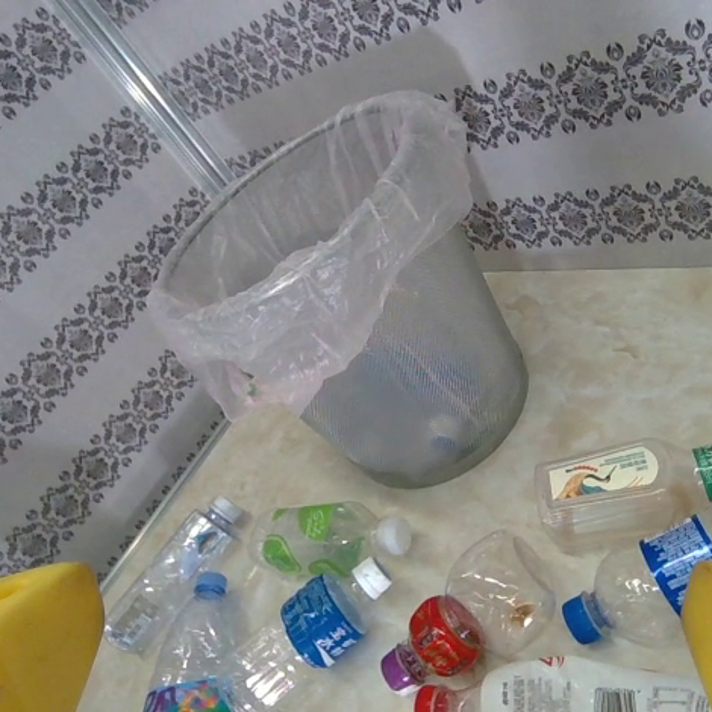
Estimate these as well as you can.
* **Fingers up or down in cam image for the red cap @ <430, 700>:** down
* **range to the red cap @ <430, 700>:** 41.4 centimeters
* **gripper lateral delta to the red cap @ <430, 700>:** right 2.9 centimeters
